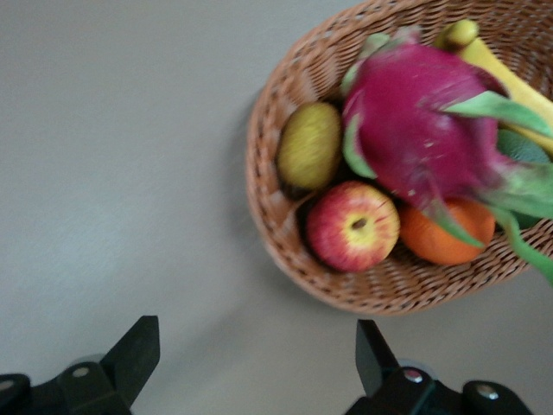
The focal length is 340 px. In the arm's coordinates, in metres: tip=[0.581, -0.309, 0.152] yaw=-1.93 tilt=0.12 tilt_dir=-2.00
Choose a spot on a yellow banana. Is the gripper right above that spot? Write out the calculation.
Yellow banana: pixel (458, 38)
Spot straight below the gripper: (249, 260)
Offset right in the image ~ 0.140 m
Offset up in the image ~ 0.169 m
Image right, in the arm's axes = (cos(yaw), sin(yaw)) = (cos(-1.93), sin(-1.93)) = (-0.352, -0.936)
Image up, in the arm's axes = (-sin(yaw), cos(yaw)) = (0.936, -0.352)
Move = offset right * image right + offset up * image up = 0.140 * (-0.352, -0.936) + 0.169 * (0.936, -0.352) = (0.109, -0.191) m
Target = tip + move = (0.581, -0.309) + (0.109, -0.191) = (0.690, -0.500) m
Length of the move = sqrt(0.109**2 + (-0.191)**2) = 0.220 m
Lined up (within 0.02 m)? 0.220 >= 0.02, so no
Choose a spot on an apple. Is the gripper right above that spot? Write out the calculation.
Apple: pixel (352, 224)
Spot straight below the gripper: (249, 260)
Offset right in the image ~ 0.077 m
Offset up in the image ~ 0.042 m
Image right, in the arm's axes = (cos(yaw), sin(yaw)) = (cos(-1.93), sin(-1.93)) = (-0.352, -0.936)
Image up, in the arm's axes = (-sin(yaw), cos(yaw)) = (0.936, -0.352)
Move = offset right * image right + offset up * image up = 0.077 * (-0.352, -0.936) + 0.042 * (0.936, -0.352) = (0.012, -0.087) m
Target = tip + move = (0.581, -0.309) + (0.012, -0.087) = (0.593, -0.396) m
Length of the move = sqrt(0.012**2 + (-0.087)**2) = 0.088 m
Lined up (within 0.02 m)? 0.088 >= 0.02, so no
